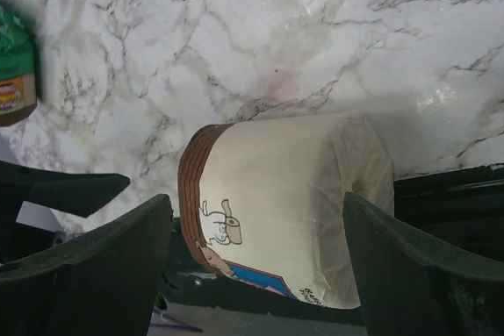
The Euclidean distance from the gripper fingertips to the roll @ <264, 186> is 0.037 m.
